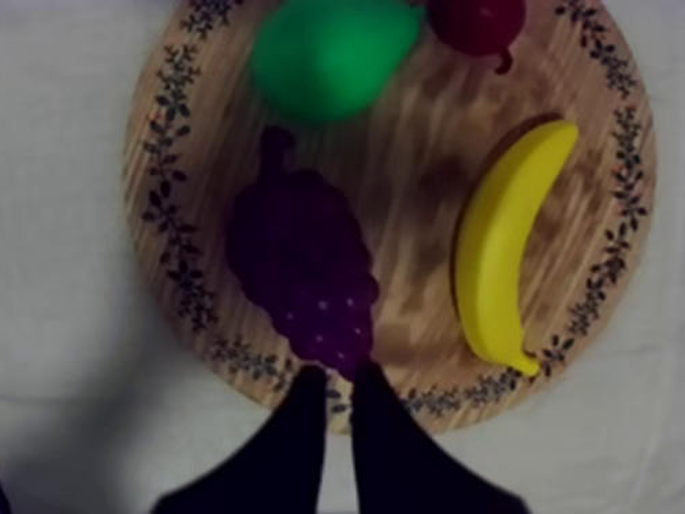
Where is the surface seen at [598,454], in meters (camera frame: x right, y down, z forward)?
(0.190, 0.148, 0.344)

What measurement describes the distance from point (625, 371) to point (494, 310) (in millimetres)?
145

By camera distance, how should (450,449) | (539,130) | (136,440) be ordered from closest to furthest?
1. (539,130)
2. (136,440)
3. (450,449)

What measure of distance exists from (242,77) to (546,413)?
11.00 inches

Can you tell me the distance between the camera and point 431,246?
28.6 cm

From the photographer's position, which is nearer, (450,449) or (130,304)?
(130,304)

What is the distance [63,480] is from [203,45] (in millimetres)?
286

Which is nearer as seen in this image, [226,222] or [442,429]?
[226,222]

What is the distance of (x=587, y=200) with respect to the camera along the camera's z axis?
0.29 meters

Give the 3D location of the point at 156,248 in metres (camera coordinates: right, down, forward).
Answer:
(-0.095, -0.005, 0.260)

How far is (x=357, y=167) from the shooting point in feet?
0.89

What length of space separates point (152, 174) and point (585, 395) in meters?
0.30

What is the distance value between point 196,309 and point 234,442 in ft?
0.30

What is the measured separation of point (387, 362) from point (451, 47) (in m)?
0.18

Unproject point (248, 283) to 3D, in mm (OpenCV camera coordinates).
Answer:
(-44, 13, 249)

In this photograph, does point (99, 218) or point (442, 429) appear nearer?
point (99, 218)

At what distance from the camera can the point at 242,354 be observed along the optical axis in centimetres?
28.0

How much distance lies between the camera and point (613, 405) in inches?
13.14

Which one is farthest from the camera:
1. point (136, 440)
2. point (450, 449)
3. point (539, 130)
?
point (450, 449)

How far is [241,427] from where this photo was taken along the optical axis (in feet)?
0.99

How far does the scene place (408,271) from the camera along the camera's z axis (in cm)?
28.8

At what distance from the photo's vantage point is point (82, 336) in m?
0.28

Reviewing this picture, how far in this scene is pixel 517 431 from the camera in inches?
12.88
